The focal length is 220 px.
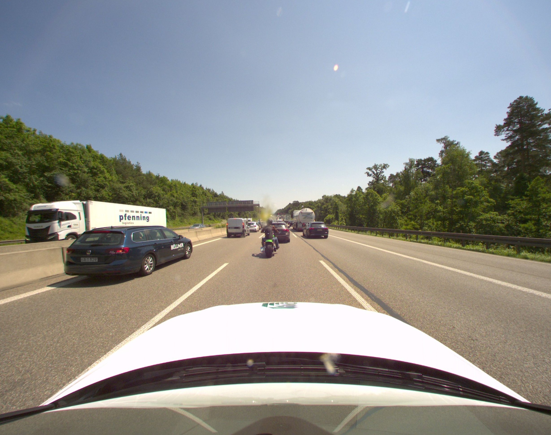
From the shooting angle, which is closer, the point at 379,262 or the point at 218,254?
the point at 379,262

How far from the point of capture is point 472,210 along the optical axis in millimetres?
25248

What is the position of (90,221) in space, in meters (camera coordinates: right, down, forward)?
(-17.21, 0.38, 20.35)

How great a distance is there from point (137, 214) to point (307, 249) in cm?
2435

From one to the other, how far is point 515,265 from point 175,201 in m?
79.1

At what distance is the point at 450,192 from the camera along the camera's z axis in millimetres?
29472

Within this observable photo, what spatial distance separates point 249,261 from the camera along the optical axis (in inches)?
321

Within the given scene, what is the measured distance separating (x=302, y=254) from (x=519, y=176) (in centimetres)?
4225

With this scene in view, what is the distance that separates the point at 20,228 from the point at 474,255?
147ft

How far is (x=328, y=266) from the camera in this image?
7.23 meters

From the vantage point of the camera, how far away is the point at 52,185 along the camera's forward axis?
116 ft

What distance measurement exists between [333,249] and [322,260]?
10.3 ft

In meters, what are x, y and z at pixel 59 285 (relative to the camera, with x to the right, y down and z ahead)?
(-5.40, 1.68, 5.44)

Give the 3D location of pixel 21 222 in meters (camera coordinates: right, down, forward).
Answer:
(-34.26, 0.67, 29.49)

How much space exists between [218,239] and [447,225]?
27718 millimetres

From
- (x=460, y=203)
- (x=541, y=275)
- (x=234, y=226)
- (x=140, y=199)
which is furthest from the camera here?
(x=140, y=199)

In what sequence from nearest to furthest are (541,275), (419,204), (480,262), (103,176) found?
(541,275) < (480,262) < (419,204) < (103,176)

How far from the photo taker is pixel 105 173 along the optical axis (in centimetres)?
4593

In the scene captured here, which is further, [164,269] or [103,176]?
[103,176]

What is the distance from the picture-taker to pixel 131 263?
5.79 metres

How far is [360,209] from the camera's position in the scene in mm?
49301

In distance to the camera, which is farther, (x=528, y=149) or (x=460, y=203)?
(x=528, y=149)

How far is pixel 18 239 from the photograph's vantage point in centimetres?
2474
